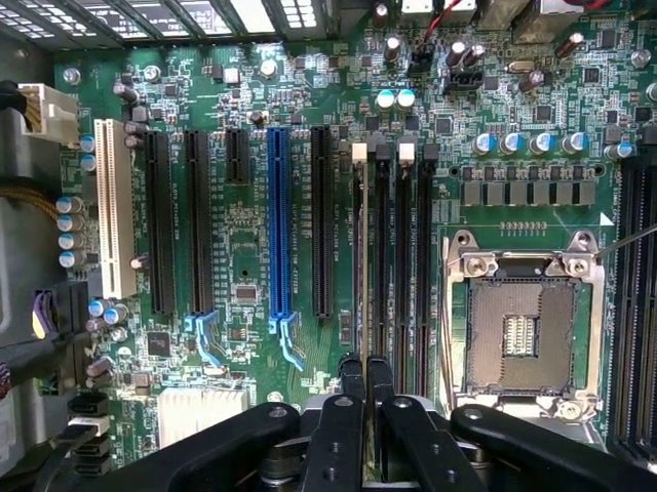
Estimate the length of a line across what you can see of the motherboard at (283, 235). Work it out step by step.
Real size: about 27.1 cm
Edges: (62, 245), (618, 222)
Apparent size = sqrt((618 - 62)^2 + (245 - 222)^2) = 556 px
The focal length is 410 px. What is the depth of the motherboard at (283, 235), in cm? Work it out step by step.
Distance = focal length * real size / apparent size = 410 * 27.1 / 556 = 20.0 cm
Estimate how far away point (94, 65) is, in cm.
20.0
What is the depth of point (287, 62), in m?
0.194
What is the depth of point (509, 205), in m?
0.189
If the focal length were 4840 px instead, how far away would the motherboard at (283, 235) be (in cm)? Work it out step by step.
Distance = focal length * real size / apparent size = 4840 * 27.1 / 556 = 235.9 cm
